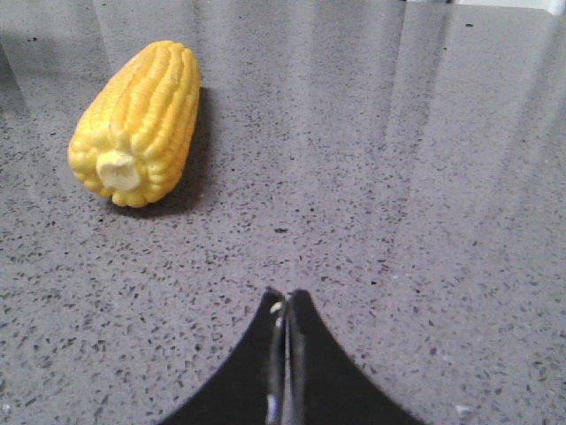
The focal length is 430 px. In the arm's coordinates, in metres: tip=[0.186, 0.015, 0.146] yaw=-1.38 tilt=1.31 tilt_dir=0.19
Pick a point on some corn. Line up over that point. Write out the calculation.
Corn: at (137, 119)
Going straight down, the gripper lands at: (288, 400)
Error right in the picture ~ -0.066 m
Error up in the picture ~ 0.102 m
Picture right, in the arm's axes = (cos(yaw), sin(yaw)) = (cos(-1.38), sin(-1.38)) = (0.190, -0.982)
Picture up, in the arm's axes = (-sin(yaw), cos(yaw)) = (0.982, 0.190)
Move = error right * picture right + error up * picture up = -0.066 * (0.190, -0.982) + 0.102 * (0.982, 0.190) = (0.088, 0.084) m
Goal = tip + move = (0.186, 0.015) + (0.088, 0.084) = (0.274, 0.099) m
Distance to move = sqrt(0.088**2 + 0.084**2) = 0.122 m
Lined up before the move (within 0.02 m)? 0.122 >= 0.02, so no
